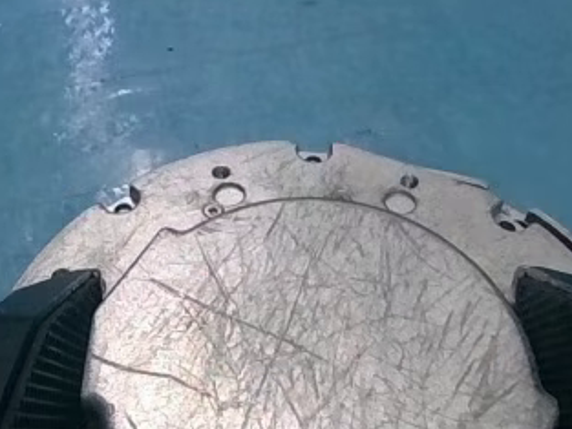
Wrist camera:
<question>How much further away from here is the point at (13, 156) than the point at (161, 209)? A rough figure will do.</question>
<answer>Close to 62 millimetres.</answer>
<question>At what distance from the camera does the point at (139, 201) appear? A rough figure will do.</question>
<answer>Estimated at 113 millimetres.</answer>
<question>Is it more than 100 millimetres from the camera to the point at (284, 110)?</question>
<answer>Yes.</answer>
